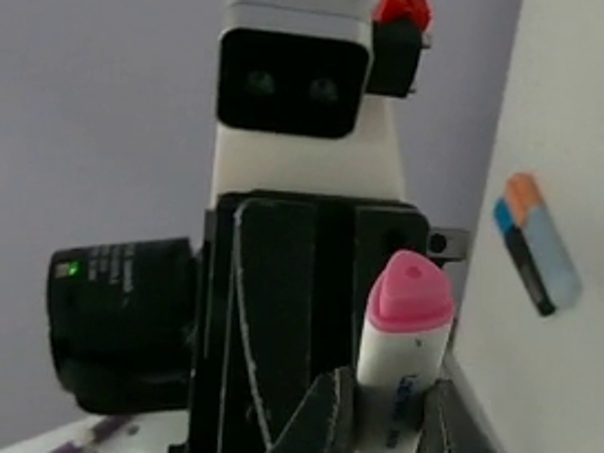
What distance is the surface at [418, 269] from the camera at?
Roughly 4.9 inches
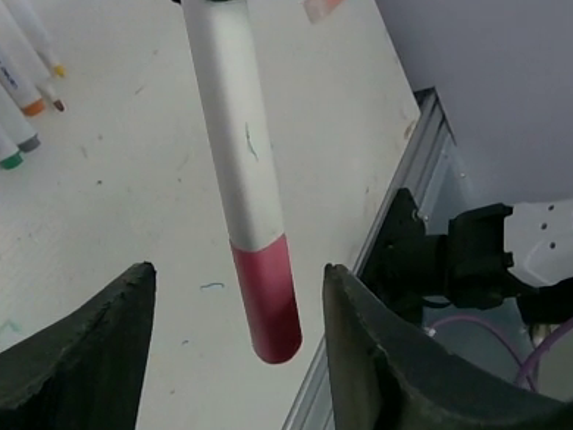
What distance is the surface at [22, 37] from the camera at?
Roughly 11.6 inches
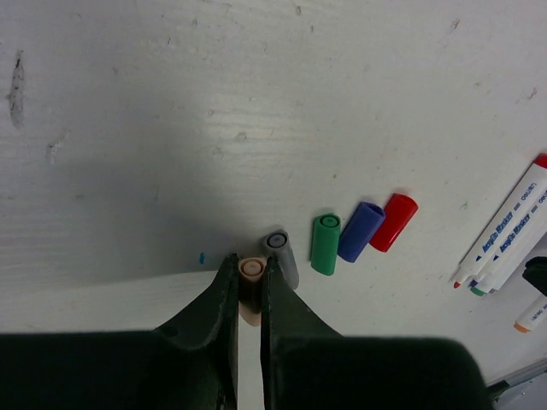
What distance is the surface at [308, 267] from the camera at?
Roughly 6.9 inches
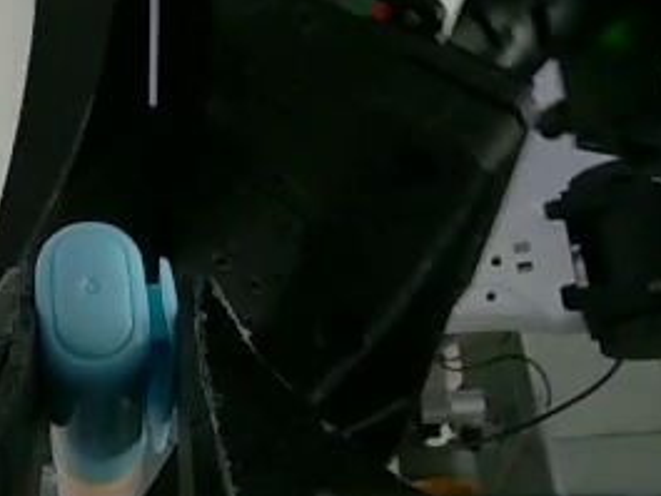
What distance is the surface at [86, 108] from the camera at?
Roughly 6.8 inches
